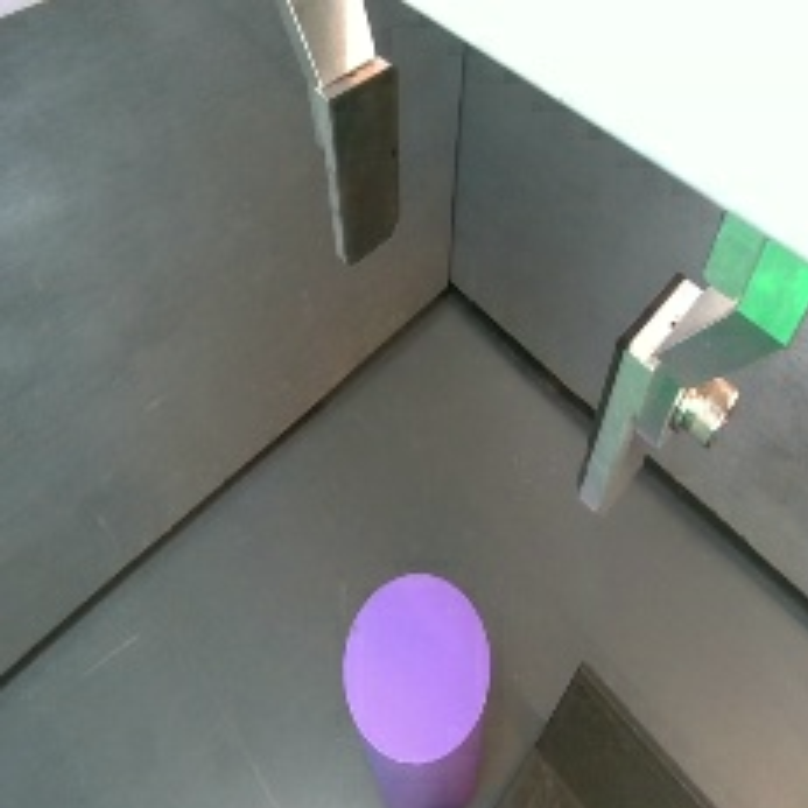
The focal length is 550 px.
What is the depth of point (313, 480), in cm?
34.0
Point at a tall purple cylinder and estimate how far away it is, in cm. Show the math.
Position in the image: (417, 659)
Edges: (348, 703), (484, 703)
Apparent span = 484 - 348 = 136 px
Actual span ~ 4.5 cm
Distance from the camera = focal length * actual span / apparent span = 550 * 4.5 / 136 = 18.2 cm
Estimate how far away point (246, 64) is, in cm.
32.7
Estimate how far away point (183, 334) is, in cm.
31.5
